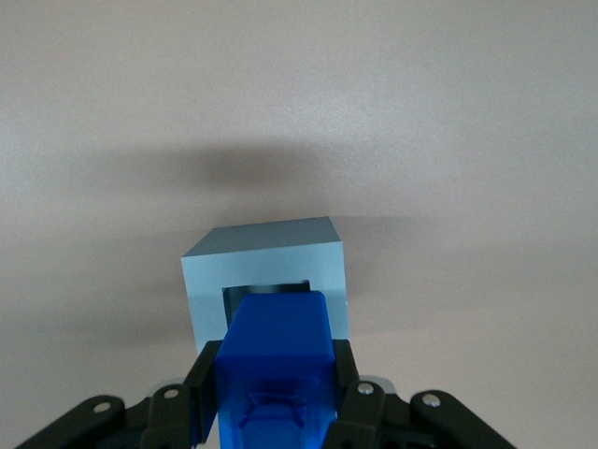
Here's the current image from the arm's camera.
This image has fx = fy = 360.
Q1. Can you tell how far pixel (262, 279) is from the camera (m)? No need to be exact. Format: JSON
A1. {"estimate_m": 0.20}

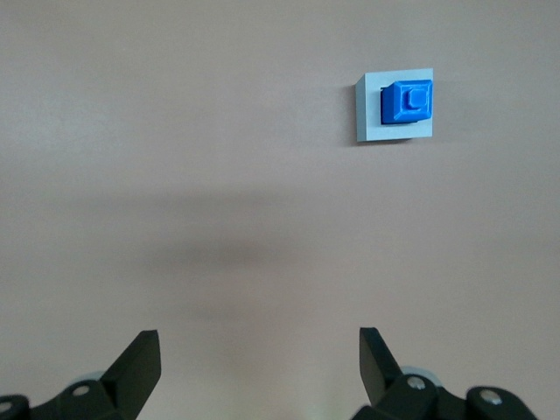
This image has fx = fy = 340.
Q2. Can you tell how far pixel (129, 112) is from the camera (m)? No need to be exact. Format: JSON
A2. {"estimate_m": 0.55}

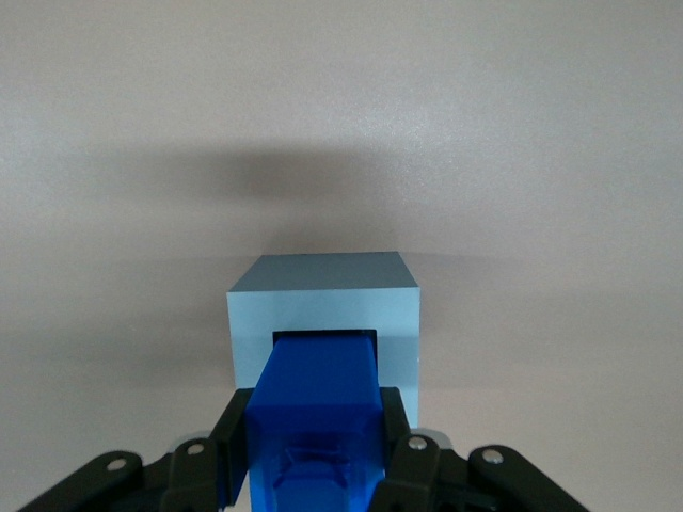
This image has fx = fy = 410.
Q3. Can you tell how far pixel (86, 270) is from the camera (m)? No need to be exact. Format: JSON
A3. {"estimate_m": 0.27}

